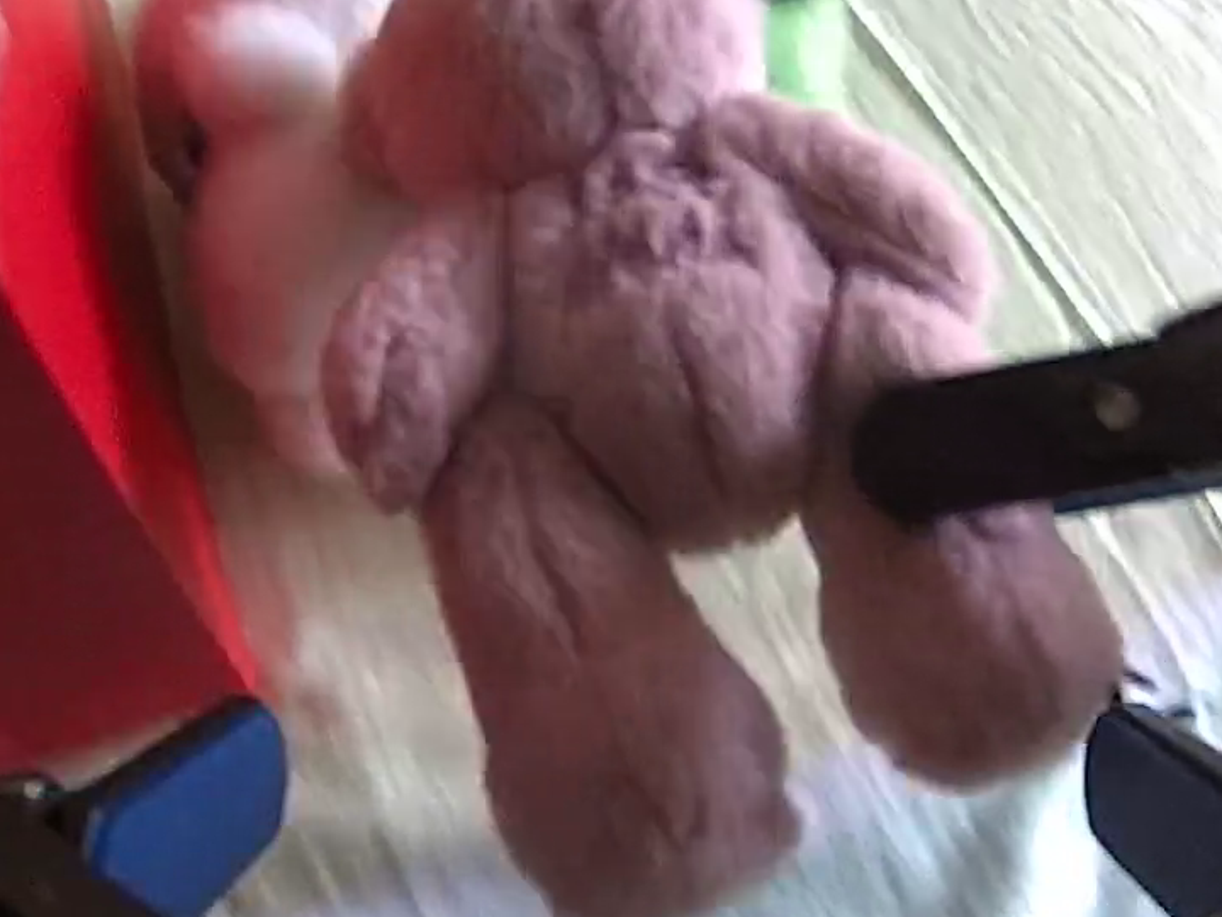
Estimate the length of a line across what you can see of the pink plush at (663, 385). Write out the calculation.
True size ≈ 8.5 cm
Endpoints: (381, 503), (984, 251)
Size in the image = sqrt((984 - 381)^2 + (503 - 251)^2) = 654 px
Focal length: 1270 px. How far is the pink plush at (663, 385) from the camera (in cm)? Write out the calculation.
Distance = focal length * true size / size in the image = 1270 * 8.5 / 654 = 16.5 cm
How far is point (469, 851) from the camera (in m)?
0.21
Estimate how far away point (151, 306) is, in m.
0.24
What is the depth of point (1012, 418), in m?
0.14
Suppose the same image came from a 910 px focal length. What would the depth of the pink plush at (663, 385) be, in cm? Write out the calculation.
Distance = focal length * true size / size in the image = 910 * 8.5 / 654 = 11.8 cm
